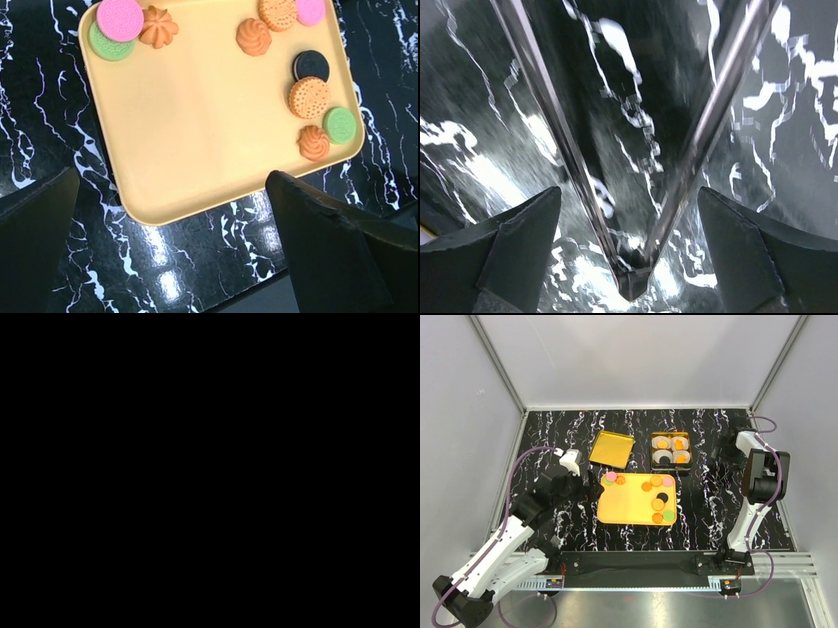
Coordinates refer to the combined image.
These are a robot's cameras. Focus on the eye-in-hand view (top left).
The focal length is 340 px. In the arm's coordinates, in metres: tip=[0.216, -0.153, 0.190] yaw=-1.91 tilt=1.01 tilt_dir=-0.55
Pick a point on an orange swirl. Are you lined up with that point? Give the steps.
Orange swirl: pixel (159, 27)
Going straight down, the gripper lands at: (115, 174)
Error right in the image ≈ 0.038 m
Error up in the image ≈ 0.146 m
Image right, in the arm's axes = (cos(yaw), sin(yaw)) = (cos(-1.91), sin(-1.91)) = (-0.333, -0.943)
Image up, in the arm's axes = (-sin(yaw), cos(yaw)) = (0.943, -0.333)
Move = error right × image right + error up × image up = 0.038 × (-0.333, -0.943) + 0.146 × (0.943, -0.333) = (0.125, -0.084) m
Target = tip + move = (0.216, -0.153) + (0.125, -0.084) = (0.341, -0.237) m
Length of the move = √(0.125² + (-0.084)²) = 0.151 m
Lined up (within 0.02 m)? 0.151 ≥ 0.02, so no
